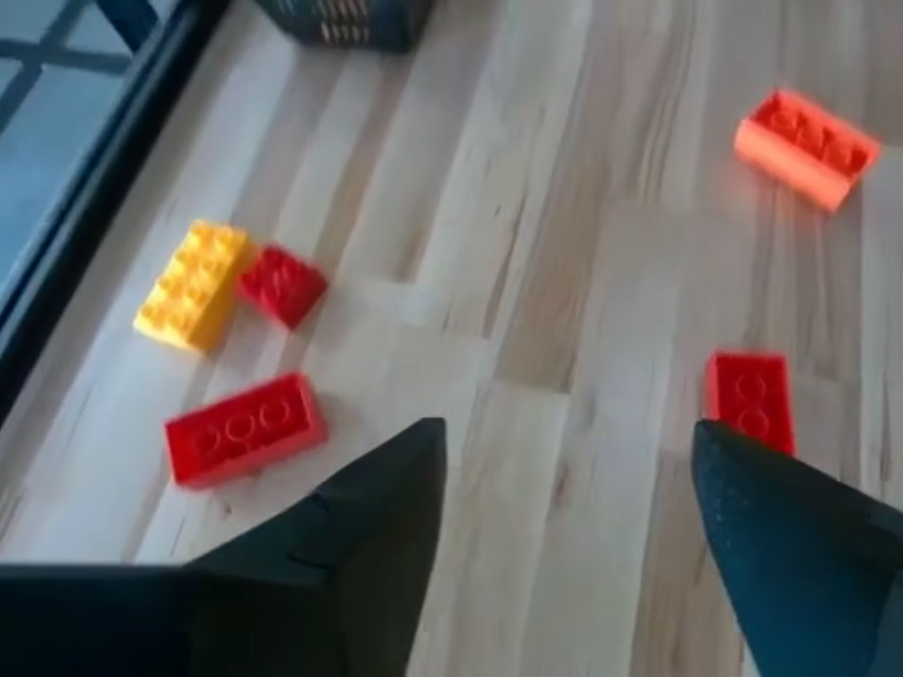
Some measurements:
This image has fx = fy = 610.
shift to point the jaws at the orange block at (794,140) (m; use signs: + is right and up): [+0.130, +0.048]
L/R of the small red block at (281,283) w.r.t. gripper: left
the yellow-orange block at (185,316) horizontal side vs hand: left
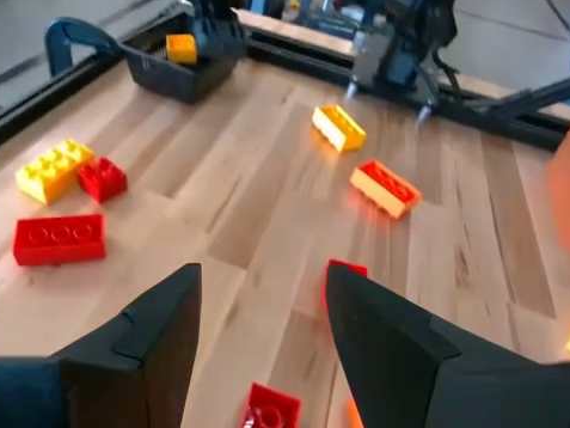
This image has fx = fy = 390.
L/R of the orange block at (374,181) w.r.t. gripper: right
